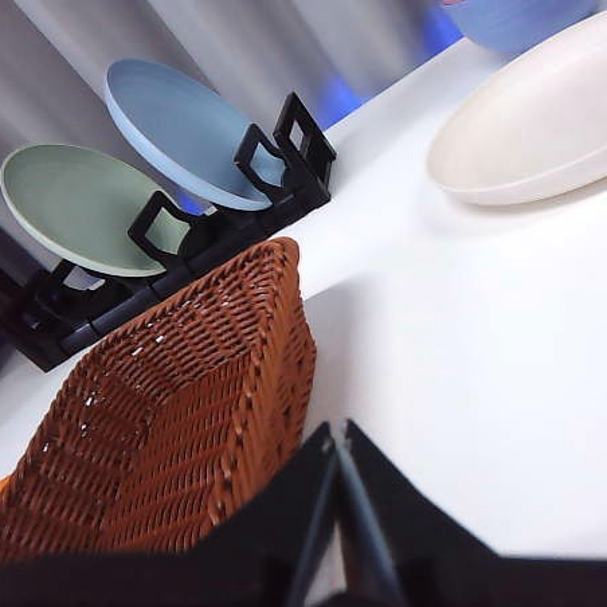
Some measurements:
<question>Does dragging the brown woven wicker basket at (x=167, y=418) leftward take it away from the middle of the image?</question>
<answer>Yes.</answer>
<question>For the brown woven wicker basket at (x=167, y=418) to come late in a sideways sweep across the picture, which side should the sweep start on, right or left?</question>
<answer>Right.</answer>
